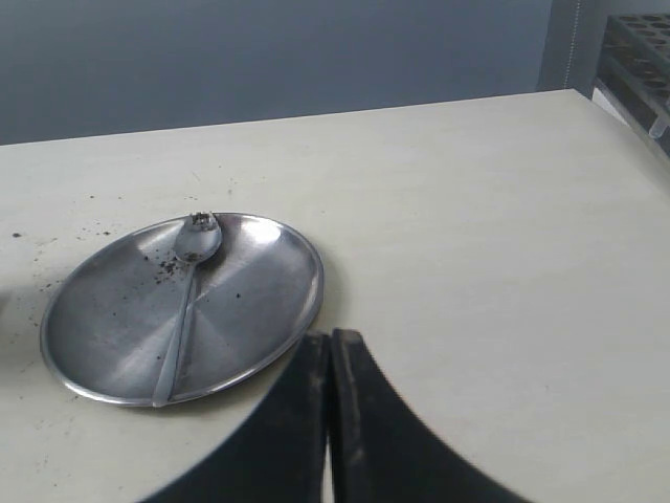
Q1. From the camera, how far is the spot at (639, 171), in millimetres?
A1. 510

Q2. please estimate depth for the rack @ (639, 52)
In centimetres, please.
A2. 54.6

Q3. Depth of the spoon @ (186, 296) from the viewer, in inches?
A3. 15.9

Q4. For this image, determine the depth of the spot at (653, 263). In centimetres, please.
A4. 40.1

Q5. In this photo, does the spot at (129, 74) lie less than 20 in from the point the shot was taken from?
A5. No.

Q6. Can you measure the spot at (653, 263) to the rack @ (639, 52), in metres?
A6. 0.267

